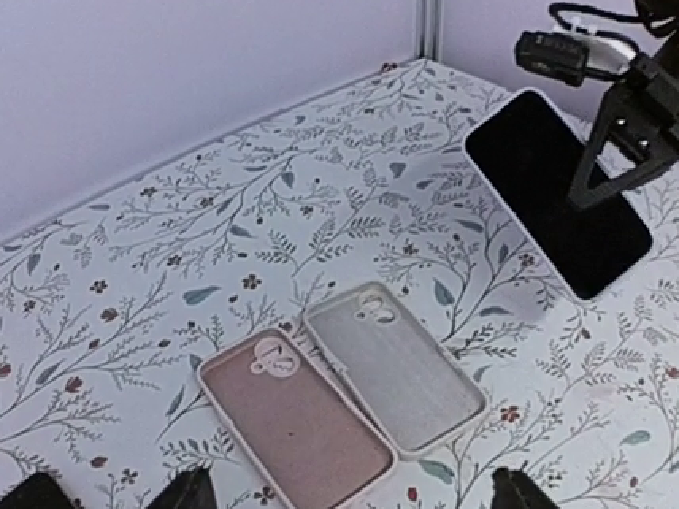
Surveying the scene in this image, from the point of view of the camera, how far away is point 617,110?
31.9 cm

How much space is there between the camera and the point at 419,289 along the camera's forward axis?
1.461 ft

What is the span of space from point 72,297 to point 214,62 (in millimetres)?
333

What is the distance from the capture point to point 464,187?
549mm

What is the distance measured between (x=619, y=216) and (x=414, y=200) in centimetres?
23.2

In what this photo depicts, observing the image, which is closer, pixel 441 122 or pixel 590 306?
pixel 590 306

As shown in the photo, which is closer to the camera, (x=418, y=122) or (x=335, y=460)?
(x=335, y=460)

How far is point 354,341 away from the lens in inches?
15.90

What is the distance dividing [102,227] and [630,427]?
510mm

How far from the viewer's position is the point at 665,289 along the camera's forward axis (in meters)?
0.426

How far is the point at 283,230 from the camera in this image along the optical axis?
50.9cm

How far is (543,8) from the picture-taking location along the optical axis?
679mm

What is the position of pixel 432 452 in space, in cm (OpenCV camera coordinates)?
(6.0, 12.9, 33.3)

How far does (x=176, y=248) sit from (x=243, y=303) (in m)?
0.104

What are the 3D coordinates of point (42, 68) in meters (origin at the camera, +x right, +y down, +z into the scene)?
(-0.305, -0.185, 0.473)

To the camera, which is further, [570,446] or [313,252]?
[313,252]

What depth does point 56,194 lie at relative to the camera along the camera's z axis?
0.551 m
